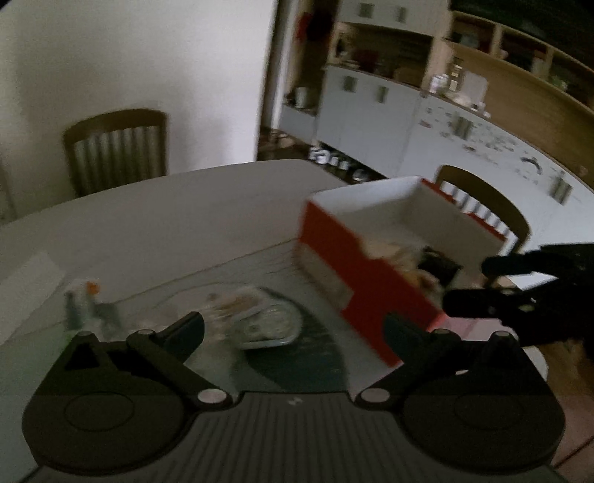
For the spot at pixel x=257, y=350 and the spot at pixel x=518, y=192, which is farther from the camera?
a. the spot at pixel x=518, y=192
b. the spot at pixel x=257, y=350
a. the spot at pixel x=518, y=192
Give an estimate of the distance between the spot at pixel x=374, y=337 and the spot at pixel x=210, y=200.
a. 25.9 centimetres
b. 72.5 centimetres
c. 51.5 centimetres
d. 36.5 centimetres
d. 36.5 centimetres
Which of the spot at pixel x=210, y=200 and the spot at pixel x=519, y=140 is at the front, depth-wise?
a. the spot at pixel x=519, y=140
b. the spot at pixel x=210, y=200
b. the spot at pixel x=210, y=200
distance camera the spot at pixel x=144, y=318
a. 28.3 centimetres
b. 55.0 centimetres
a. 28.3 centimetres
How far is it from the spot at pixel x=518, y=192 over to the spot at pixel x=257, y=350?
a. 529.5 centimetres
b. 111.5 centimetres
c. 187.4 centimetres
d. 315.0 centimetres
c. 187.4 centimetres
Less than 60 centimetres between the lens and the spot at pixel x=374, y=337?
a. Yes
b. No
a. Yes
Tell me if the spot at pixel x=407, y=37 is beyond 350 centimetres from the camera.
a. No
b. Yes
a. No
